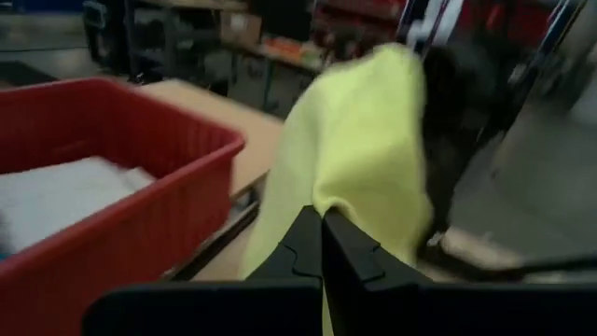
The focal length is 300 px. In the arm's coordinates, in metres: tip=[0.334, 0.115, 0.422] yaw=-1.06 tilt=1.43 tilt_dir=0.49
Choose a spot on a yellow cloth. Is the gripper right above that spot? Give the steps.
Yellow cloth: pixel (337, 177)
Where the gripper would land: below the picture
Offset right in the picture ≈ 0.004 m
Offset up in the picture ≈ 0.022 m
Picture right, in the arm's axes = (cos(yaw), sin(yaw)) = (cos(-1.06), sin(-1.06)) = (0.489, -0.872)
Picture up, in the arm's axes = (-sin(yaw), cos(yaw)) = (0.872, 0.489)
Move = offset right · picture right + offset up · picture up = 0.004 · (0.489, -0.872) + 0.022 · (0.872, 0.489) = (0.021, 0.007) m
Target = tip + move = (0.334, 0.115) + (0.021, 0.007) = (0.355, 0.122) m
Distance to move = √(0.021² + 0.007²) = 0.022 m
Lined up (within 0.02 m)? 0.022 ≥ 0.02, so no
